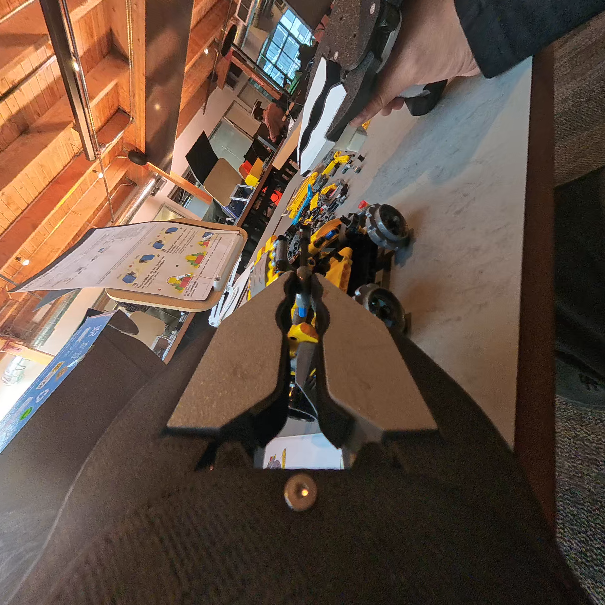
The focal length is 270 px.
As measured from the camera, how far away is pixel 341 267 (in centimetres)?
19.8

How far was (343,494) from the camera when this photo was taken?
0.050m

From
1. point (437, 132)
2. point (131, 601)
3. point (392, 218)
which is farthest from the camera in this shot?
point (437, 132)

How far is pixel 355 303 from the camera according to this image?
0.107 m

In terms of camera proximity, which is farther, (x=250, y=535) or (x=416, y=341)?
(x=416, y=341)

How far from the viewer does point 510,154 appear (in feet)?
0.551

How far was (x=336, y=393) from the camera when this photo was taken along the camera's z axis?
72 mm

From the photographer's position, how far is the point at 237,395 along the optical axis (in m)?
0.072

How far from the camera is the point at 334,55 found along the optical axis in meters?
0.235

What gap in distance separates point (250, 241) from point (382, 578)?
3073 millimetres

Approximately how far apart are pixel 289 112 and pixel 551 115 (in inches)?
149.53

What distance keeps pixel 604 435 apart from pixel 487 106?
70.1 centimetres

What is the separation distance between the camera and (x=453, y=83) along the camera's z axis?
27.9 centimetres

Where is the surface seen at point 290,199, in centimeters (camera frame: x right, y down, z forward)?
(-3.5, -29.5, 78.6)

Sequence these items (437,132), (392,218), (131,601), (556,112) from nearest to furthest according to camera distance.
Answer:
(131,601)
(392,218)
(437,132)
(556,112)

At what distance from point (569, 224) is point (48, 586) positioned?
332 mm

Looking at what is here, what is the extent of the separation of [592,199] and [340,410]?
11.15 inches

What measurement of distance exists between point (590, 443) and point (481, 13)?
761mm

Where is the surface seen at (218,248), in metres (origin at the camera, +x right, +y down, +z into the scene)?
(-0.213, -0.138, 0.698)

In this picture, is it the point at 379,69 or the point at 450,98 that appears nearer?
the point at 379,69

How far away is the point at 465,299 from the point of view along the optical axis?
14.5 cm

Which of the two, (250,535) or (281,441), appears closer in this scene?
(250,535)

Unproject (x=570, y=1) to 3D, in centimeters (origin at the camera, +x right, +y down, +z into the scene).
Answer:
(17.1, -19.2, 17.2)
